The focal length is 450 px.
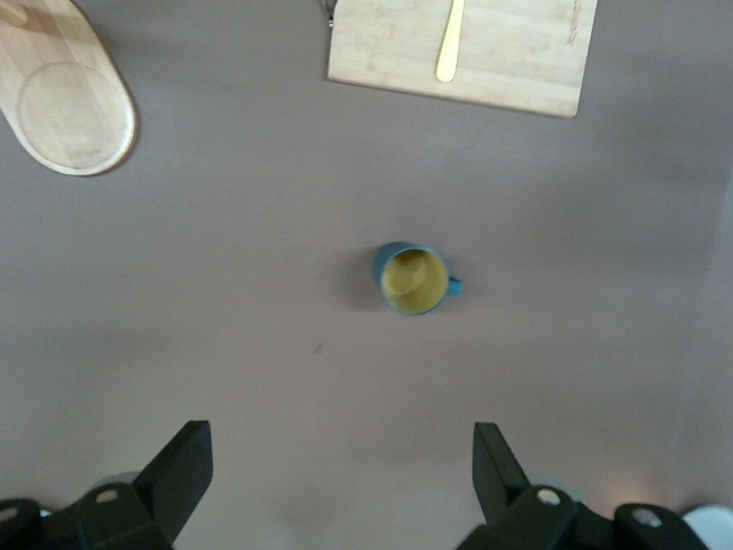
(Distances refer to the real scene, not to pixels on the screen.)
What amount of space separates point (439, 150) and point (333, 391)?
14.32 inches

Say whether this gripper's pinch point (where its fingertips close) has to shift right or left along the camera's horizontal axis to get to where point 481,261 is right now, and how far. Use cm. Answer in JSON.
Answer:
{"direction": "right", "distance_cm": 16.8}

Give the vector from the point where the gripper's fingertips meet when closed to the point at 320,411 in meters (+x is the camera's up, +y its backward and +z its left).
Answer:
(-0.128, -0.474, 0.061)

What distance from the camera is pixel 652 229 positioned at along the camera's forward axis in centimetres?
64.8

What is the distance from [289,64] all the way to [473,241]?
33.3 cm

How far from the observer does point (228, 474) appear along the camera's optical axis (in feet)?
2.103

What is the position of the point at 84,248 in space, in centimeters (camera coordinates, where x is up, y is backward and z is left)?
(4.1, -56.1, 36.4)

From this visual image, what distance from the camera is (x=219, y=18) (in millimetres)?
532

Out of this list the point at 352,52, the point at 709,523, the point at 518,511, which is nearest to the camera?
the point at 518,511

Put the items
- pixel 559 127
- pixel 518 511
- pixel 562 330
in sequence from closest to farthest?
pixel 518 511 < pixel 559 127 < pixel 562 330

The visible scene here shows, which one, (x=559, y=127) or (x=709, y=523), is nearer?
(x=559, y=127)

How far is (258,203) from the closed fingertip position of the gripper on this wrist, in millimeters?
462

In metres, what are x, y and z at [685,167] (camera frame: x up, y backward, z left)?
(0.162, -0.637, -0.457)

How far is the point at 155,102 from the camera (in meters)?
0.540

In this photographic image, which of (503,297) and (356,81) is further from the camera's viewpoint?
(503,297)

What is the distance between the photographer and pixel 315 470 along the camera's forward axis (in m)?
0.654

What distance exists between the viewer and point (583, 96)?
600 mm

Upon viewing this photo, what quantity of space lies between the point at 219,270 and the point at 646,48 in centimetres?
65.0

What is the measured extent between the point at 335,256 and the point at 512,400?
347 millimetres

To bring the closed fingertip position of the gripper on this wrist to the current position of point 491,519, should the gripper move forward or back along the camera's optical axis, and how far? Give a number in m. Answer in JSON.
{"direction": "back", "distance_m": 0.041}

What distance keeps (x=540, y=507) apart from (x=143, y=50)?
62.1 cm

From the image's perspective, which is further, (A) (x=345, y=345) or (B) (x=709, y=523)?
(B) (x=709, y=523)

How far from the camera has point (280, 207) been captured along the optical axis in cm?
58.0

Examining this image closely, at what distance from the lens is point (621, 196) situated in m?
0.633

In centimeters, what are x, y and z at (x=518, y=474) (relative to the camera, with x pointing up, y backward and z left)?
(-5.2, -11.7, -3.9)

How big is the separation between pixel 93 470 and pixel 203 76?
1.818 feet

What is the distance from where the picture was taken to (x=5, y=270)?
55.6 centimetres
